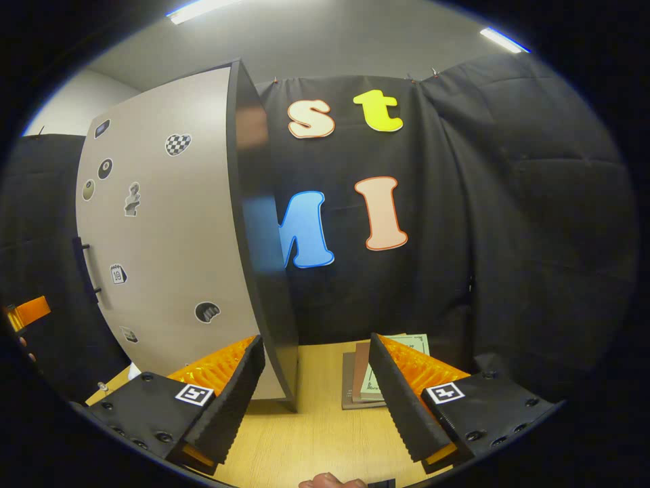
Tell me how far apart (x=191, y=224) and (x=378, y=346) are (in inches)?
11.55

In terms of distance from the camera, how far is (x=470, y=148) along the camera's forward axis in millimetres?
626

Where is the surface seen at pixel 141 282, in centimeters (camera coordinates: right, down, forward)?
(-31.7, 7.3, 27.1)

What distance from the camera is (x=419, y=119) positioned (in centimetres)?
79.2

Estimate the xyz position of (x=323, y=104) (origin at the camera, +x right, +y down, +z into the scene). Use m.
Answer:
(0.004, -0.712, 0.790)

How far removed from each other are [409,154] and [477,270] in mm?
591

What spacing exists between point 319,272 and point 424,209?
1.650ft

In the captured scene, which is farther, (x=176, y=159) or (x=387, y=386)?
(x=176, y=159)

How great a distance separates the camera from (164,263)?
0.274m

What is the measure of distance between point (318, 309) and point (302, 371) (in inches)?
11.37

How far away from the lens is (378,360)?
121 millimetres

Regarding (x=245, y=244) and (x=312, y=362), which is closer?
(x=245, y=244)

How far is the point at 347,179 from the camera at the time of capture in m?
0.799

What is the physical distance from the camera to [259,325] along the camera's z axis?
0.309 meters

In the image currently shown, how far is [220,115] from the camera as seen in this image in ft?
0.811

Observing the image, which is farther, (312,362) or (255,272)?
(312,362)

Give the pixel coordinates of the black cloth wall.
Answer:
(525,238)

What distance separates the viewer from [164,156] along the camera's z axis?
9.67 inches
